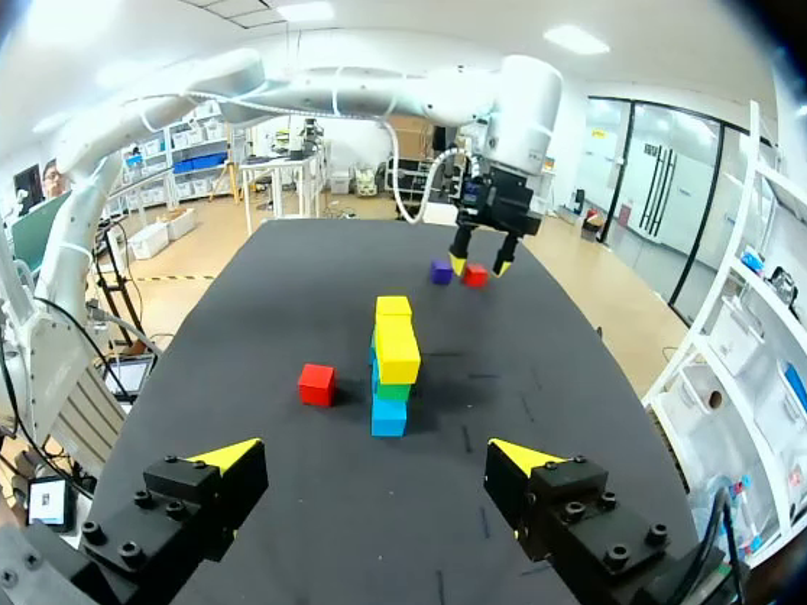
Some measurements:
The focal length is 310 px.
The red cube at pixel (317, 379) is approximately 3.6 cm in width.
